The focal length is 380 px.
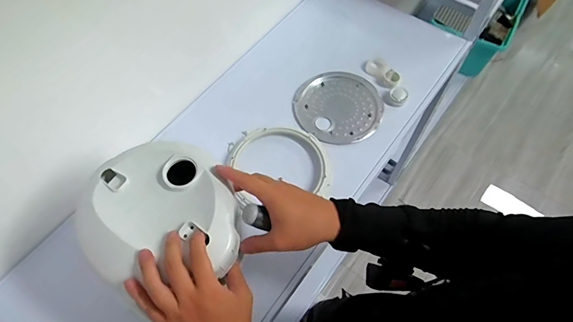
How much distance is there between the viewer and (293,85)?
1.203 meters

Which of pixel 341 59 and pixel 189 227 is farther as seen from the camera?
pixel 341 59

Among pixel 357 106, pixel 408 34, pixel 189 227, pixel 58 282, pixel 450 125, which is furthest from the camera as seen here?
pixel 450 125

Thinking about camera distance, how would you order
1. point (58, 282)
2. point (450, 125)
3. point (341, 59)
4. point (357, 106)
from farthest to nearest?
1. point (450, 125)
2. point (341, 59)
3. point (357, 106)
4. point (58, 282)

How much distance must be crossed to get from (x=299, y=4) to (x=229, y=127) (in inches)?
17.00

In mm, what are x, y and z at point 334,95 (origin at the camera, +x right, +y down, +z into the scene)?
(108, -147, 852)

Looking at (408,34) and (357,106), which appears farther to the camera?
(408,34)

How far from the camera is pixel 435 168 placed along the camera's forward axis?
2189 mm

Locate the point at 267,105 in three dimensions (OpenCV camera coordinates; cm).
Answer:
(-6.2, -18.0, 123.2)

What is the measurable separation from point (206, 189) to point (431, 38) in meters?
0.795

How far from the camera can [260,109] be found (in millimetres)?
1234

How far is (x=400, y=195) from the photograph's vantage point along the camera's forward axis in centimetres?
210.3

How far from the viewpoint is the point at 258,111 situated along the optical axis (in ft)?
4.052

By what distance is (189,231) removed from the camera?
471 mm

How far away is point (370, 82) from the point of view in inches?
33.94

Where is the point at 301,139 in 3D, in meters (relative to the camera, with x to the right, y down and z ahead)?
(0.030, -0.044, 0.771)

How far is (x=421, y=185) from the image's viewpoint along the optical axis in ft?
7.357

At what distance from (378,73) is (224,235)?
57.7 centimetres

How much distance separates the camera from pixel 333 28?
108.0cm

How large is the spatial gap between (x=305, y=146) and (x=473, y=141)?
1.659 m

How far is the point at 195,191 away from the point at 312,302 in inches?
46.53

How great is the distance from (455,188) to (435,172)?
0.157 m

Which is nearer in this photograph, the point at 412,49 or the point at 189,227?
the point at 189,227
